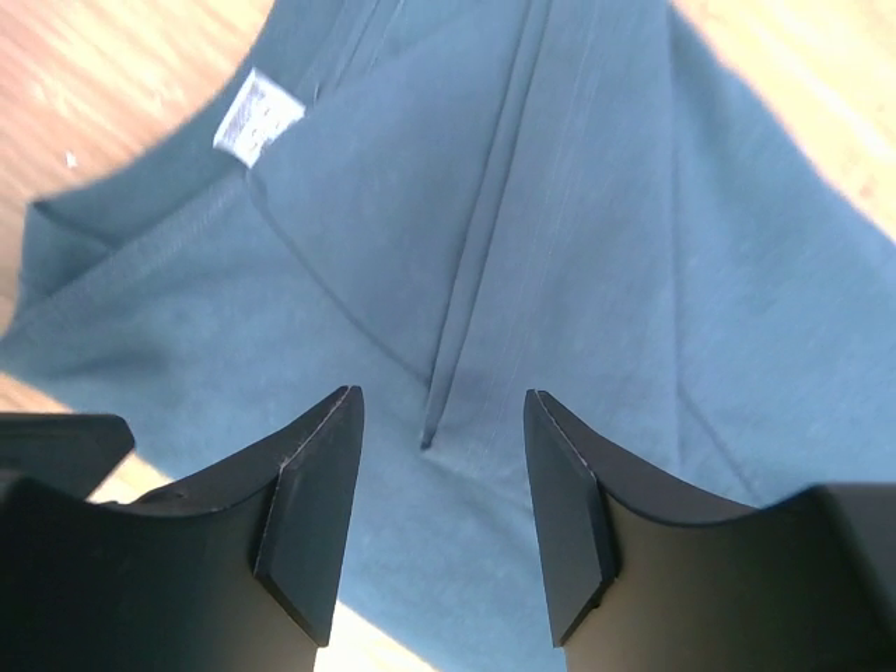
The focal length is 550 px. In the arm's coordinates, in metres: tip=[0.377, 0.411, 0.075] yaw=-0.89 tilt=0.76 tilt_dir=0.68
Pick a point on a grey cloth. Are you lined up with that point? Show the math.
Grey cloth: pixel (602, 252)
Spot straight below the gripper: (442, 367)
Gap right in the image ≈ 0.056 m
Gap up in the image ≈ 0.042 m
Image right, in the arm's axes = (cos(yaw), sin(yaw)) = (cos(-0.89), sin(-0.89)) = (0.629, -0.777)
Image up, in the arm's axes = (-sin(yaw), cos(yaw)) = (0.777, 0.629)
Move = gap right × image right + gap up × image up = 0.056 × (0.629, -0.777) + 0.042 × (0.777, 0.629) = (0.068, -0.017) m
Goal = tip + move = (0.377, 0.411) + (0.068, -0.017) = (0.445, 0.394) m
Distance to move = √(0.068² + (-0.017)²) = 0.070 m
Lined up (within 0.02 m)? 0.070 ≥ 0.02, so no
